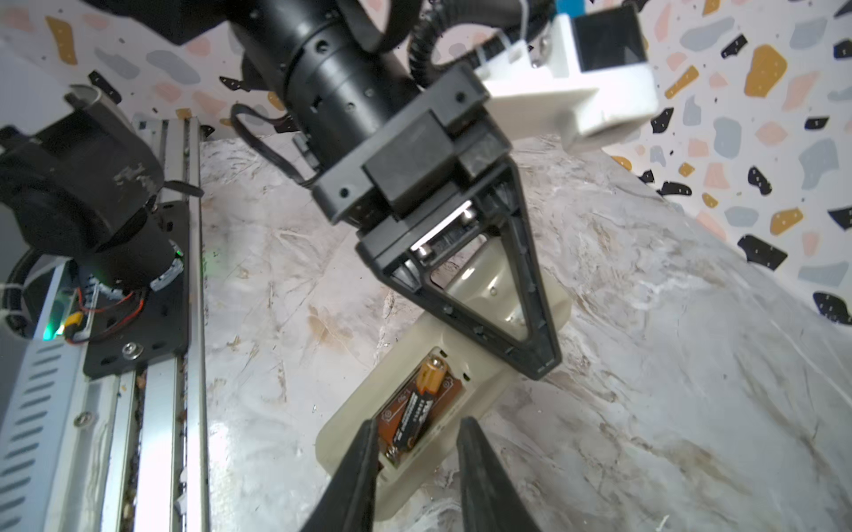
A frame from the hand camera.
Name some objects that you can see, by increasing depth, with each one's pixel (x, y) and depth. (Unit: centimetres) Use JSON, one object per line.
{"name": "beige plastic box", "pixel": [485, 285], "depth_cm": 12.9}
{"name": "black and copper battery", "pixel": [430, 378], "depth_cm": 13.0}

